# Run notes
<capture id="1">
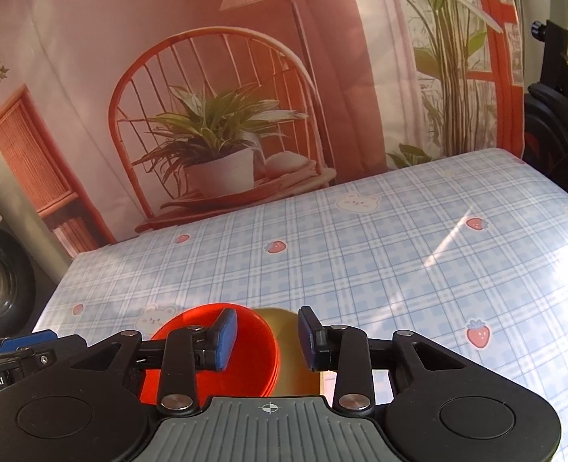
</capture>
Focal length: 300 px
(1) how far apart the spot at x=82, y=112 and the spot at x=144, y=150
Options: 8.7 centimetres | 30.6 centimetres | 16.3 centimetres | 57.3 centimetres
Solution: 16.3 centimetres
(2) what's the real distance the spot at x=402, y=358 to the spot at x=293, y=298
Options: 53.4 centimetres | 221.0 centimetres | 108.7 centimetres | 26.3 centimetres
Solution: 26.3 centimetres
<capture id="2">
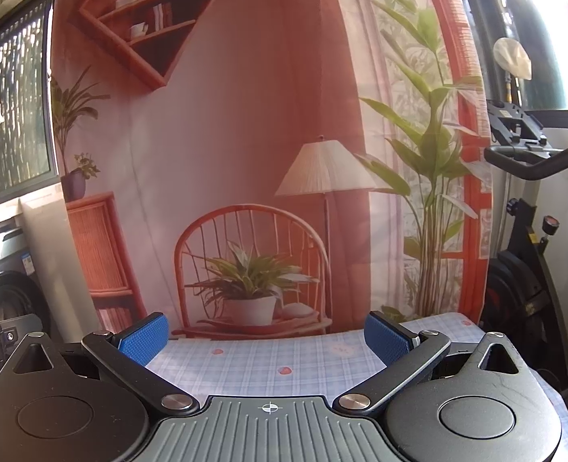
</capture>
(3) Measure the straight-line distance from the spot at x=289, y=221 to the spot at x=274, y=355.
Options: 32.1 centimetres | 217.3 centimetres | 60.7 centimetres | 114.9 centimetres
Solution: 32.1 centimetres
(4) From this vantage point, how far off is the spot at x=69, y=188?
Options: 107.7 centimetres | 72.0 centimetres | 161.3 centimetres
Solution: 72.0 centimetres
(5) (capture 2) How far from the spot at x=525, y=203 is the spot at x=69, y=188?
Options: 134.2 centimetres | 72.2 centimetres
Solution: 134.2 centimetres
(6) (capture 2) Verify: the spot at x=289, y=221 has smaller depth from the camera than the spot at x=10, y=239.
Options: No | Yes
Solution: Yes
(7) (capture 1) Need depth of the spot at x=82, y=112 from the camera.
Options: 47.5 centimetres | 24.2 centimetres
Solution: 47.5 centimetres
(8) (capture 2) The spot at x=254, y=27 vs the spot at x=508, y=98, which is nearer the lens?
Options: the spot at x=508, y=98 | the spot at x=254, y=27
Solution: the spot at x=254, y=27
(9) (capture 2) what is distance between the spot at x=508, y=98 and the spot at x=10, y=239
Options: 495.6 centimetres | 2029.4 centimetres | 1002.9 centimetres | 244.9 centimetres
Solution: 244.9 centimetres
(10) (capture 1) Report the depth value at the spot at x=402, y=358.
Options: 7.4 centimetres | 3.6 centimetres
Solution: 7.4 centimetres
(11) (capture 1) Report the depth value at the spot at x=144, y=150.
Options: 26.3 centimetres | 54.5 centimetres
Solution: 54.5 centimetres
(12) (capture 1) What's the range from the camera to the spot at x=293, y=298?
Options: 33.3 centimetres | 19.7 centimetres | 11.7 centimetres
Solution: 33.3 centimetres
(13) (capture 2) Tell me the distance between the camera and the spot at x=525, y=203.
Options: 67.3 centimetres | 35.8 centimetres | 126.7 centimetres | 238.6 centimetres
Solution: 67.3 centimetres
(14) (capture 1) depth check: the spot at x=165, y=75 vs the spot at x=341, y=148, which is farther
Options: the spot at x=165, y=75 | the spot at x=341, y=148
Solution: the spot at x=341, y=148
